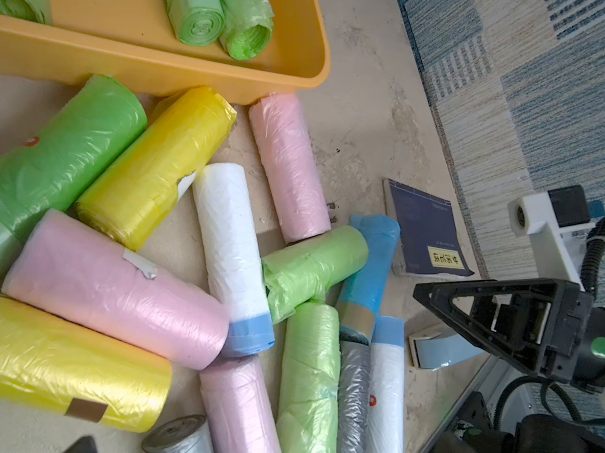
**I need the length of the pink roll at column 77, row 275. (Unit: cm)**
Approx. 12.6 centimetres

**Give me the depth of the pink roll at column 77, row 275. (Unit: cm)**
Approx. 18.8 centimetres

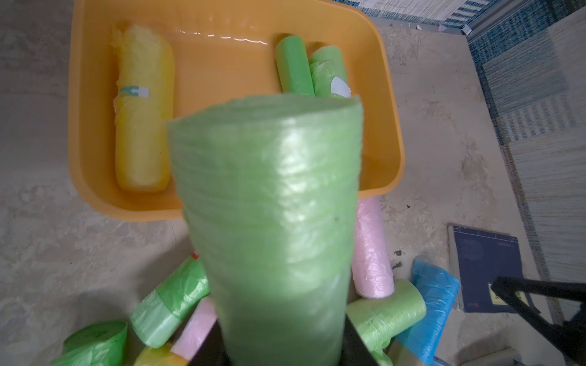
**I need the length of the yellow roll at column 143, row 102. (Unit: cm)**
Approx. 15.7 centimetres

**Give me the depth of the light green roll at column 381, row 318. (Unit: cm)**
Approx. 24.7 centimetres

